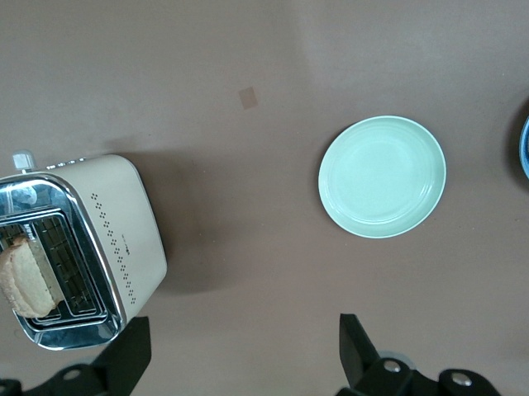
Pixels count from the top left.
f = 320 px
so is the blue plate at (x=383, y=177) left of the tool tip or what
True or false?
False
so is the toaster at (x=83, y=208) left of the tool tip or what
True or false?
True
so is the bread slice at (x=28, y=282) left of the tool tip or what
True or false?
True
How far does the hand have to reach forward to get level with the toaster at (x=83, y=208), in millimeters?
Around 231 millimeters
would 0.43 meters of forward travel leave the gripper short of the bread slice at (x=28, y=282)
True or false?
False
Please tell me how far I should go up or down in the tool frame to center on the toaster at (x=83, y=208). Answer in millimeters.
34 millimeters up
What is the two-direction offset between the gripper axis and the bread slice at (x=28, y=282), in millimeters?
281 millimeters left / 56 millimeters down
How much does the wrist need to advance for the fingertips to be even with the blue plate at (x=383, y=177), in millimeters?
Around 368 millimeters
